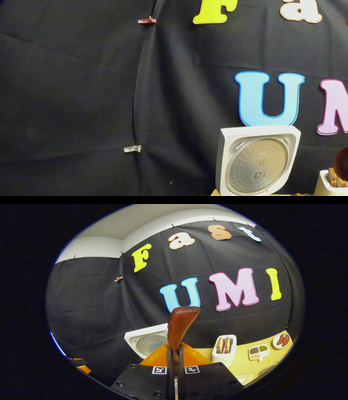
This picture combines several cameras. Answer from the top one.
depth order the spot at pixel 92,67 vs the chopstick holder located at 336,190 - farther: the spot at pixel 92,67
spatial distance the spot at pixel 186,117 to the chopstick holder located at 336,190: 724 mm
the spot at pixel 91,65 camera depth: 729 mm
the spot at pixel 224,152 z distance from camera: 390 mm
the spot at pixel 347,192 to the spot at pixel 245,50 straight line: 808 mm
